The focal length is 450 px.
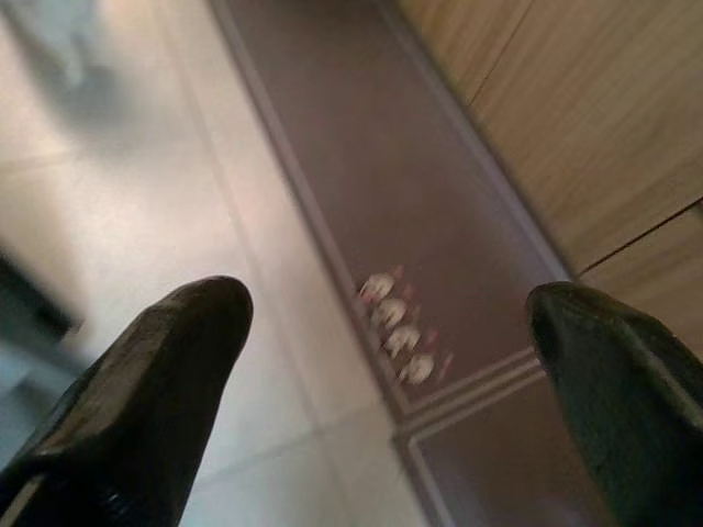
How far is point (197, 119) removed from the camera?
88.0cm

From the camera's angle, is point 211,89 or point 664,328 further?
point 211,89

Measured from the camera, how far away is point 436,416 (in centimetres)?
71.8

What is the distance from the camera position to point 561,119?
2.681ft

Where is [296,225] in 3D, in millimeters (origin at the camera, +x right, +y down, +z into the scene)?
(-100, -62, 827)

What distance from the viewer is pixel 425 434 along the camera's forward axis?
70.3 cm

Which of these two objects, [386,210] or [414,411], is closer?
[414,411]

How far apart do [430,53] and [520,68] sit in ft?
0.996

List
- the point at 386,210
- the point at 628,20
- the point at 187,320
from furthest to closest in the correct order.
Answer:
the point at 386,210, the point at 628,20, the point at 187,320

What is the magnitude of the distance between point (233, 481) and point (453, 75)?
0.966 meters

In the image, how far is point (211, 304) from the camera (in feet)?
0.264

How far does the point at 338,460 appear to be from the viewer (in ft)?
2.173

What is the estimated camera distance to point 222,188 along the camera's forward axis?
0.830m

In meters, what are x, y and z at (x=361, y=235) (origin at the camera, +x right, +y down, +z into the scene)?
(0.023, -0.044, 0.840)

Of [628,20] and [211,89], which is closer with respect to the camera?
[628,20]

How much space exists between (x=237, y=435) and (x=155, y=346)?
2.126ft

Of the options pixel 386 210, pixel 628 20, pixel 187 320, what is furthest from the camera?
pixel 386 210

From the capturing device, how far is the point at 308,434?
0.670 metres

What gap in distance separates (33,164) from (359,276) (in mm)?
623

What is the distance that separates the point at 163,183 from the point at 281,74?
1.203 ft

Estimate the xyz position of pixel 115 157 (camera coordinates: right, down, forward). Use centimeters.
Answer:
(-43.6, -18.9, 81.8)

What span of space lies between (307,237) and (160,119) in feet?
1.242

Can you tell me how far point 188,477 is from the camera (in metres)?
0.073
